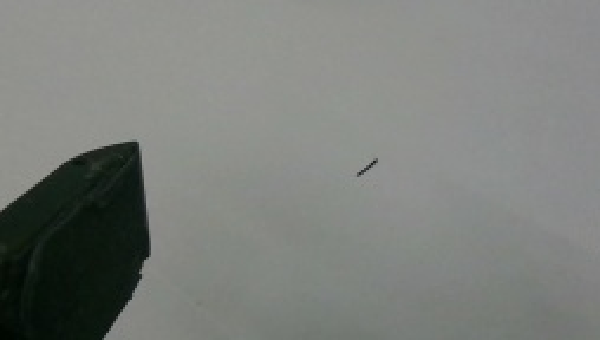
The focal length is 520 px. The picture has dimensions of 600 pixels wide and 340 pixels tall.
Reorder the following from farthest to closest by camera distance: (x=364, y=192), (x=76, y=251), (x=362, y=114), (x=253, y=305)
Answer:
(x=362, y=114), (x=364, y=192), (x=253, y=305), (x=76, y=251)

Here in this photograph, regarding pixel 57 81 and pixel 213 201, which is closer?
pixel 213 201

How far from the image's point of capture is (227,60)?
206 millimetres

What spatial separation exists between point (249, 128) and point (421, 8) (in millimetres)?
100

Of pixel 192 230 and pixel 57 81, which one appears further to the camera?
pixel 57 81

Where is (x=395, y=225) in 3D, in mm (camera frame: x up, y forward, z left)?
(-17, 159, -30)

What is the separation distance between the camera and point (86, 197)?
0.236ft

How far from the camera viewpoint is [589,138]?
17.5 centimetres

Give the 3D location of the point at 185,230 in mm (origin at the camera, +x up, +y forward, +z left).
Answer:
(-18, 161, 35)

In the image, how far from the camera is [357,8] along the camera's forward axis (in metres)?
0.224

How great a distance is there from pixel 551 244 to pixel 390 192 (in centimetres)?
5.1

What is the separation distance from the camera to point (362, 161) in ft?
0.569

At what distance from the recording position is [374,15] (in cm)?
22.1

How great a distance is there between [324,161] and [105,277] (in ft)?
0.347

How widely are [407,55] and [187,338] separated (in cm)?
13.3

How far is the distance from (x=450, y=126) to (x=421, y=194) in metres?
0.032

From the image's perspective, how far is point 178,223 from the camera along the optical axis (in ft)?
0.533

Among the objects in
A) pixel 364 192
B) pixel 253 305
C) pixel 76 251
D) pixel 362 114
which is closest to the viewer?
pixel 76 251

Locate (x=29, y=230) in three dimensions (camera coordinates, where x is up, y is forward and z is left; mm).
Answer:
(-7, 64, 32)

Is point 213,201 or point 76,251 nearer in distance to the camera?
point 76,251

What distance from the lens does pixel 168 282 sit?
0.151 m

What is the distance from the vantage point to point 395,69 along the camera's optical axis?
20.0cm

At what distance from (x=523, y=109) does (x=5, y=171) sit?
18.2cm
